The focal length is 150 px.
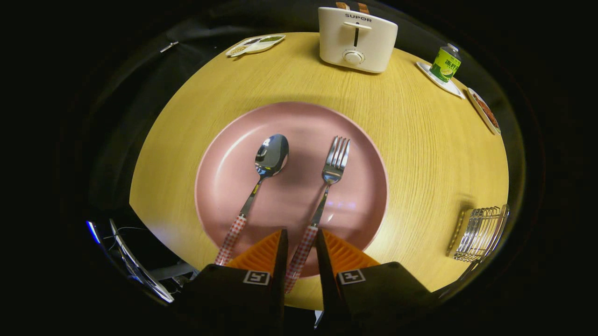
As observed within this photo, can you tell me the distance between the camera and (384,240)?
141 millimetres

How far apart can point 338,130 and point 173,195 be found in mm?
261

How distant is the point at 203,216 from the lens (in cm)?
13.6

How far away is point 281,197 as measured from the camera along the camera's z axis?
15.7 centimetres

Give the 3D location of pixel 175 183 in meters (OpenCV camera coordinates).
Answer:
(-0.198, 0.017, 0.179)

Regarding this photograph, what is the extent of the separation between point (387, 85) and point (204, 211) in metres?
0.347

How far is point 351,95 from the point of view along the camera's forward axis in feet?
0.624

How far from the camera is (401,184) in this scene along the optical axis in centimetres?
15.3

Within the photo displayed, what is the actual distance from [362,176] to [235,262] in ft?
0.474

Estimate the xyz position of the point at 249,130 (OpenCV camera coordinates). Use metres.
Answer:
(-0.064, -0.061, 0.170)

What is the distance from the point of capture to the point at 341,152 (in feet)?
0.518

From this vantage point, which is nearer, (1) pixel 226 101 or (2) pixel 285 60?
(1) pixel 226 101

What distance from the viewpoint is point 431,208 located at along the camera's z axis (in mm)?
141

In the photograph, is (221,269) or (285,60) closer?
(221,269)

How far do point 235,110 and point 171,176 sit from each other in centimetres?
16.2

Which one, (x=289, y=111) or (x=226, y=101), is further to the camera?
(x=226, y=101)

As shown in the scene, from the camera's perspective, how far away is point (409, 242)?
135mm

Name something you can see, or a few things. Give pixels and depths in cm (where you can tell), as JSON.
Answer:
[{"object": "pink plate", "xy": [224, 158], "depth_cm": 16.5}, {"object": "small dish", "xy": [486, 112]}, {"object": "spoon", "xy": [270, 156], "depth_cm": 16.2}, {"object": "fork", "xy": [333, 163], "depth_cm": 15.7}, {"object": "divided snack tray", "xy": [254, 44]}, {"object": "wire cutlery holder", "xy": [481, 234]}]
